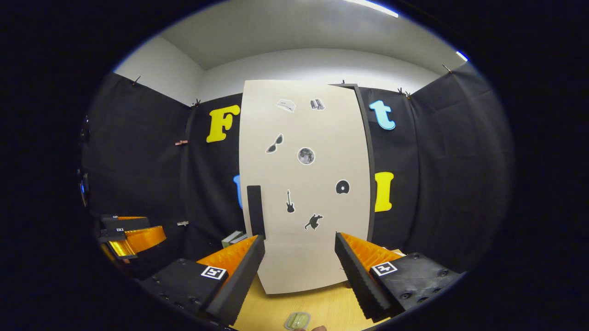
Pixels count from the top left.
Less than 50cm from the camera: is that where the point at (x=317, y=86) is? Return a boolean.
Answer:
true
Depth-wise, the point at (x=317, y=112) or the point at (x=262, y=78): which comes first?
Answer:
the point at (x=317, y=112)
How far away from the viewer does the point at (x=219, y=224) sit, in centimetres? Round it.
Answer:
74cm
please estimate depth for the point at (x=396, y=228)
(in centimetres) Round it.
Answer:
82cm
What's the depth of the point at (x=216, y=224) in this frame, in centimetres? Round it.
Answer:
75cm
So how far away from us is the point at (x=221, y=77) in this picture, in centimetres? Round it.
Answer:
84cm
Find the real distance, not the image one, between the point at (x=396, y=228) and the point at (x=216, y=224). (in centimetres) Round it.
Answer:
124cm
